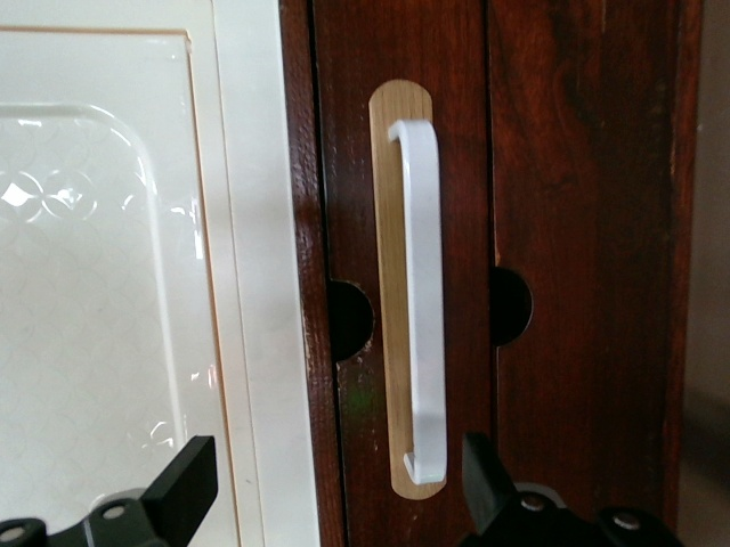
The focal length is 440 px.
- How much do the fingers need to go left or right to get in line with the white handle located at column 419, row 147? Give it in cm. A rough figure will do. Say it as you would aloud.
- Right: three centimetres
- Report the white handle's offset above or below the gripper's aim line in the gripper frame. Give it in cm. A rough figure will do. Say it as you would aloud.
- Up: ten centimetres
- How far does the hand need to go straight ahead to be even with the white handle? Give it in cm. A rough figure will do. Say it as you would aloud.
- Three centimetres
